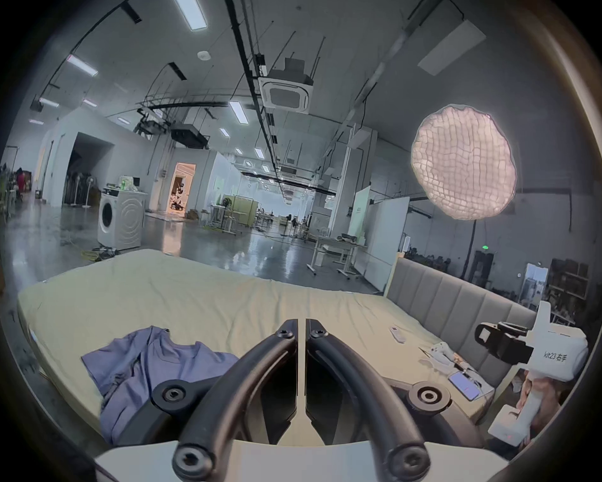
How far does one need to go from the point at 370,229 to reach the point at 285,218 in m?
4.01

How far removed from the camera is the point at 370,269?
3652mm

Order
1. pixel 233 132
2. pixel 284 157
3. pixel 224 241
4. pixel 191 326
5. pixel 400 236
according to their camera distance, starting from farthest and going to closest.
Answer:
1. pixel 284 157
2. pixel 233 132
3. pixel 224 241
4. pixel 400 236
5. pixel 191 326

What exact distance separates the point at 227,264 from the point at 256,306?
2252 mm

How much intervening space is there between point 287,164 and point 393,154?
4854 mm

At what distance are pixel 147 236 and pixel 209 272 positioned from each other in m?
3.22

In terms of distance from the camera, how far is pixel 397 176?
7141 mm

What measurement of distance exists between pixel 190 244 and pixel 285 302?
3.30 meters

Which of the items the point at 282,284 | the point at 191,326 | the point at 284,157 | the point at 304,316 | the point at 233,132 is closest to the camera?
the point at 191,326

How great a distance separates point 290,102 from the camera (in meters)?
3.00

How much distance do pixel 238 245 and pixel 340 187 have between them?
4.27m

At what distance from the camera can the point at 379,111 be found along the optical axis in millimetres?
4665

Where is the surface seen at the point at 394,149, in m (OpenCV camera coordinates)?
(4.044, -3.983, 6.563)

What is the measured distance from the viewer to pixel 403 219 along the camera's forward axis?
9.016 feet

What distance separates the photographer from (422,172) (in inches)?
46.07

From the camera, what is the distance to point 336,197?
661.0 cm

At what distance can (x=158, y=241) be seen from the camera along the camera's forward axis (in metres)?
2.86

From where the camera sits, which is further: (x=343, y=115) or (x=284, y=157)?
(x=284, y=157)

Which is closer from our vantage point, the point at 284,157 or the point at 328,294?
the point at 328,294

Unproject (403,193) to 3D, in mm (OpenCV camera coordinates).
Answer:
(4828, -2244, 7460)

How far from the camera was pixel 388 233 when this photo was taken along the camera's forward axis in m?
3.19

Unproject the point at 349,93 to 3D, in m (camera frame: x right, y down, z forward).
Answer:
(1.482, -4.532, 4.201)
